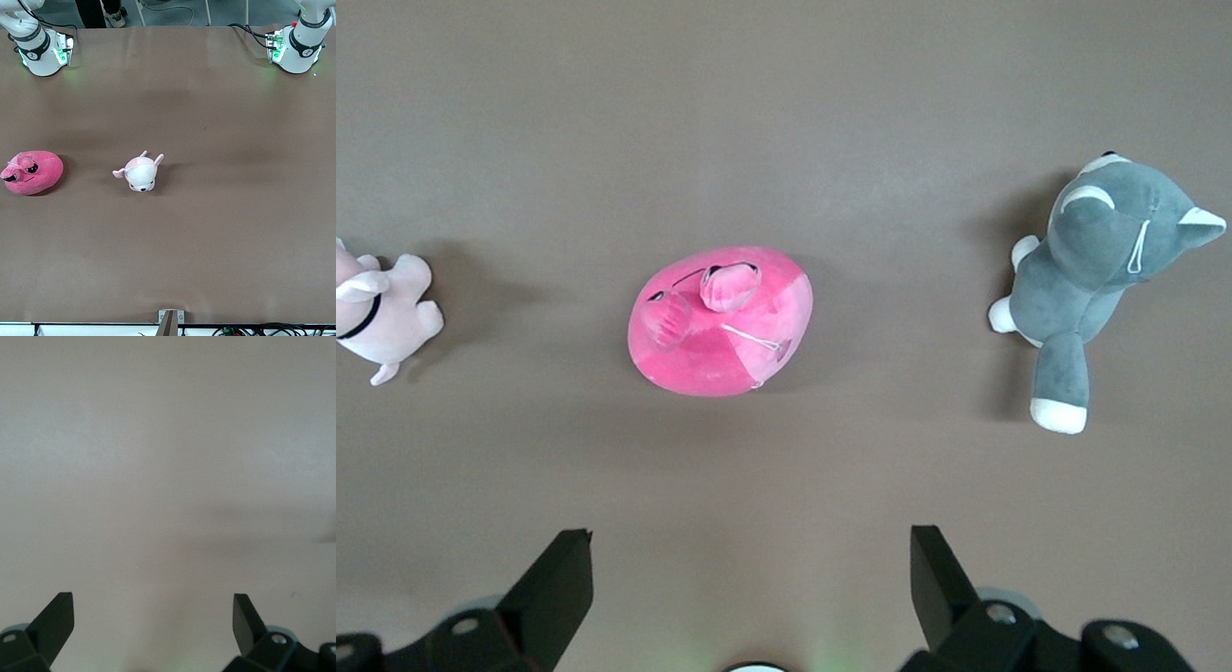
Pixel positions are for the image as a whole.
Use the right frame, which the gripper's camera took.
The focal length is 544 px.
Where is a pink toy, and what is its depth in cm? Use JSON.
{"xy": [721, 322], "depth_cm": 47.1}
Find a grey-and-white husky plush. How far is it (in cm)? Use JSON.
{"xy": [1092, 281], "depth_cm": 49.9}
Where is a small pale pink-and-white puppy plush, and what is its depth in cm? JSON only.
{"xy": [379, 315], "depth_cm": 54.2}
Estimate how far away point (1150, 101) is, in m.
0.581
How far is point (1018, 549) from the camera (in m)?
0.667
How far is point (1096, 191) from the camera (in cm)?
45.4
